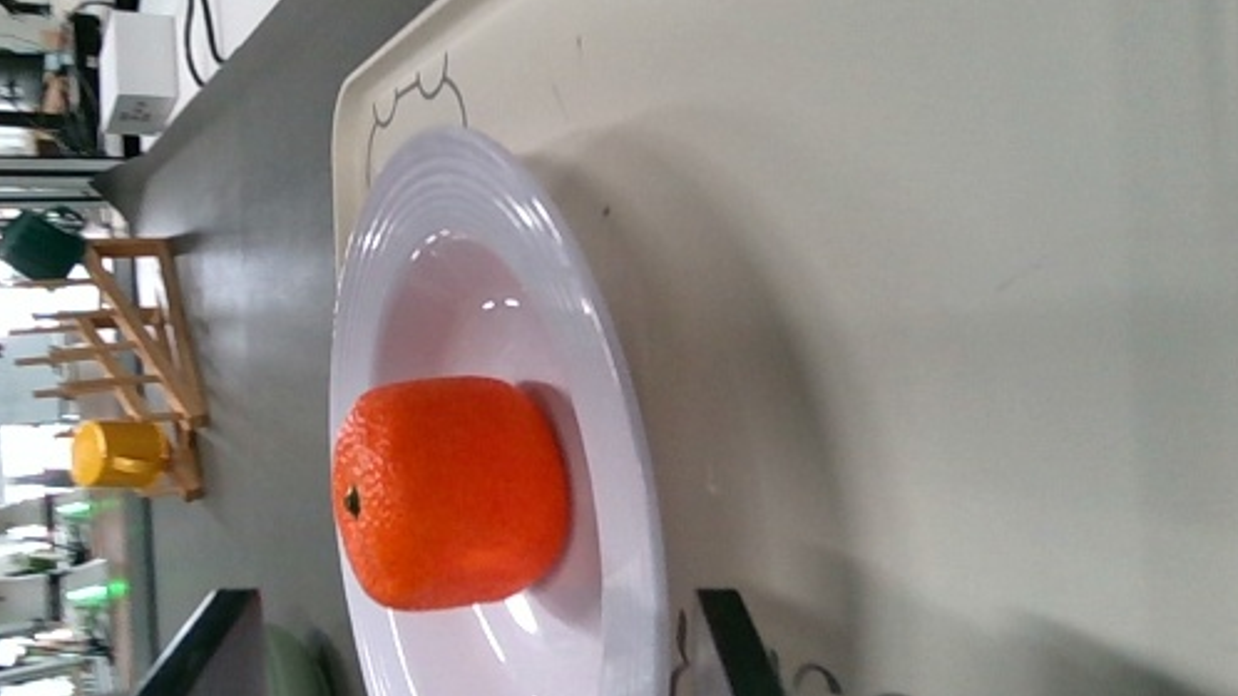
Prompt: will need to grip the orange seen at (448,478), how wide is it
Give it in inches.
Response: I'd say 2.6 inches.

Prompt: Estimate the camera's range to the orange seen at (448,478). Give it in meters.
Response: It's about 0.250 meters away.

